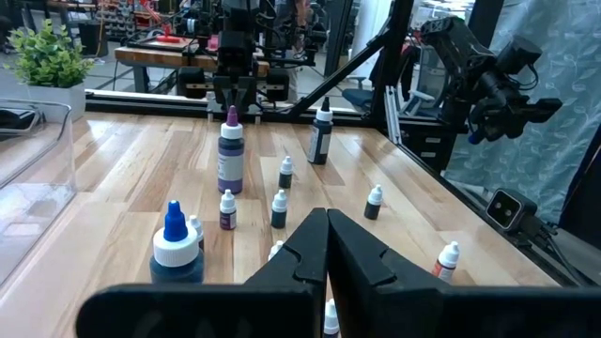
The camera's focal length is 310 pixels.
Prompt: If this photo were rotated a quarter turn clockwise, would the blue-tipped bottle near <176, 259> end up above or below the small bottle near <322, 122>?
Response: above

Prompt: Of the statements the blue-tipped bottle near <176, 259> is nearer or the small bottle near <322, 122> is nearer, regarding closeness to the lens, which one holds?
Response: the blue-tipped bottle is nearer

Prompt: Measuring sideways from the blue-tipped bottle near <176, 259>, which edge of the frame, left or right, could a ruler reach in the shortest distance?
Response: left

Prompt: Which of the blue-tipped bottle near <176, 259> or the small bottle near <322, 122> would a wiper moving upward from the image's bottom border reach sooner?
Response: the blue-tipped bottle

